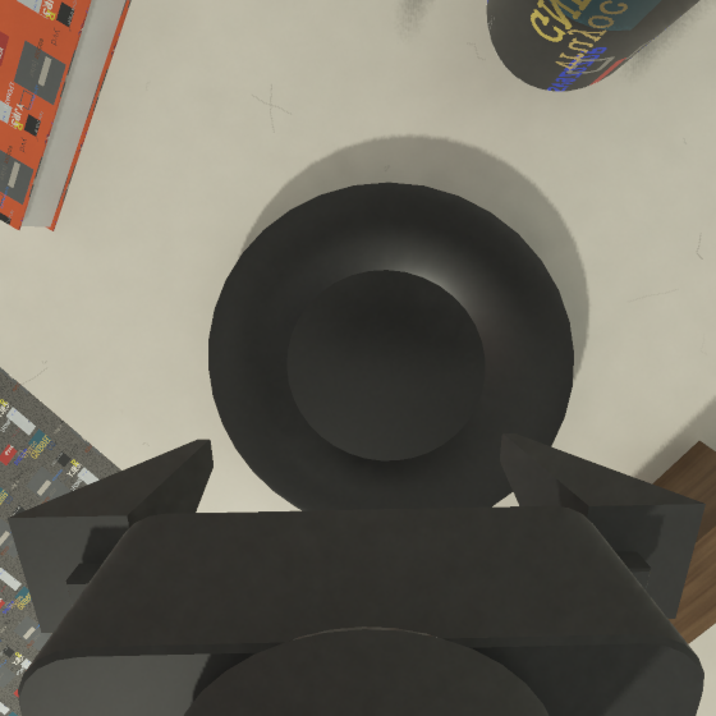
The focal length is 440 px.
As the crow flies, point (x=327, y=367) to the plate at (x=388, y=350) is 4 centimetres.
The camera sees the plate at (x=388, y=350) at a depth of 25 centimetres.
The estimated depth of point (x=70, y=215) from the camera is 25 centimetres.
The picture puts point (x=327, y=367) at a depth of 26 centimetres.
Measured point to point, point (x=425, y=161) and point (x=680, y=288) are 15 centimetres apart.
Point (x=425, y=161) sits 23 centimetres from the camera.
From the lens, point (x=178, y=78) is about 23 centimetres away.
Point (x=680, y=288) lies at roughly 23 centimetres from the camera.
